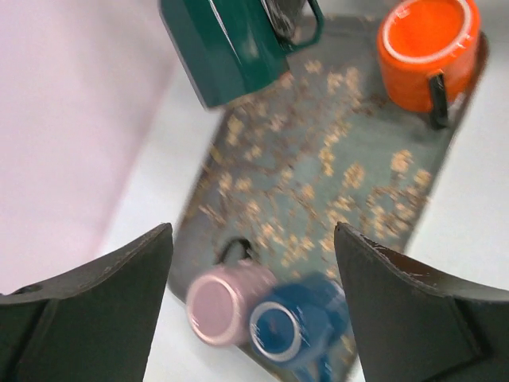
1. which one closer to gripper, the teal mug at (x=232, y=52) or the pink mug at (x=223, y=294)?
the teal mug
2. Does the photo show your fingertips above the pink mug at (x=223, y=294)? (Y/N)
Y
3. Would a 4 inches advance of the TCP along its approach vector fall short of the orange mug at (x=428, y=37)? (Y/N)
Y
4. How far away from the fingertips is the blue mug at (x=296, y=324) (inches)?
5.9 inches
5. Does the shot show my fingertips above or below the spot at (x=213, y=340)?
above
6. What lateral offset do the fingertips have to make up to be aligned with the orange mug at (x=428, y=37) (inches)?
6.2 inches right
